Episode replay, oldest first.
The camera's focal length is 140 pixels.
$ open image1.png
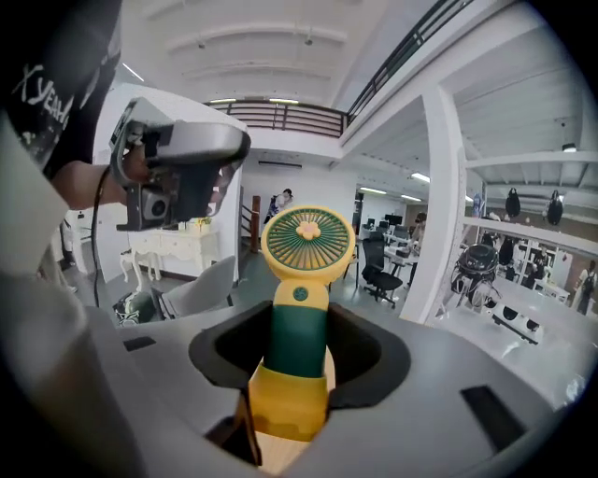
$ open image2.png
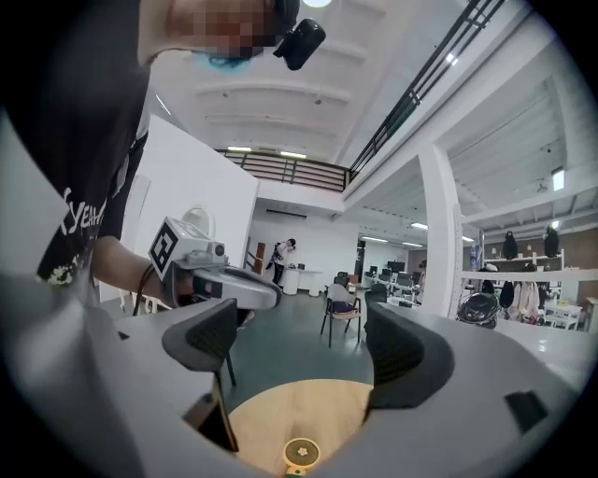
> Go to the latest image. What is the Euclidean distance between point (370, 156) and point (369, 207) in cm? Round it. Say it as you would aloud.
One hundred thirty-four centimetres
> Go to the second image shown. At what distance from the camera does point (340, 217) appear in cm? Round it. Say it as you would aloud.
Four hundred fifty-eight centimetres
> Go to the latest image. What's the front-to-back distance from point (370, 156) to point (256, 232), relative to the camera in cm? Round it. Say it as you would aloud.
One hundred eighty-three centimetres
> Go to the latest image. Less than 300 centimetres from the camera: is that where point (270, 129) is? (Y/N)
N
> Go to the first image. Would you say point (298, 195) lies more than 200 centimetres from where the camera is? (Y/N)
Y
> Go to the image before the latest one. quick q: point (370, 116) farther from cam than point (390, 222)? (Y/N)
N
